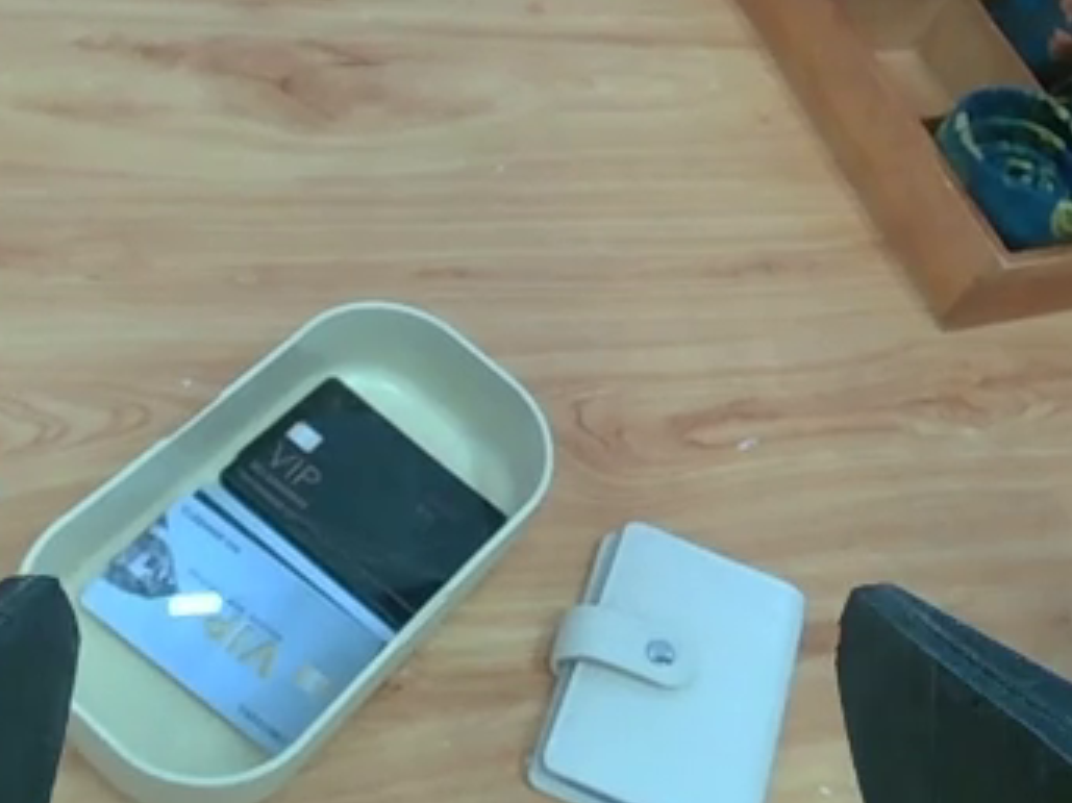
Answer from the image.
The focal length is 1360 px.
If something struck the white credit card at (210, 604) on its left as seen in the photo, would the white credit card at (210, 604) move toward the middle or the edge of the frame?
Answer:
the middle
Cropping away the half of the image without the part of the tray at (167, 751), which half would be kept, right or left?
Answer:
left
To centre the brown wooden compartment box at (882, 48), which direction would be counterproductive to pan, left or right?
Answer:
left
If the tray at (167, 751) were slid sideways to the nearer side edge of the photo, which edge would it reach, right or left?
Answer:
left
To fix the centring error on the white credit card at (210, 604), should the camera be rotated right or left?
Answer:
left
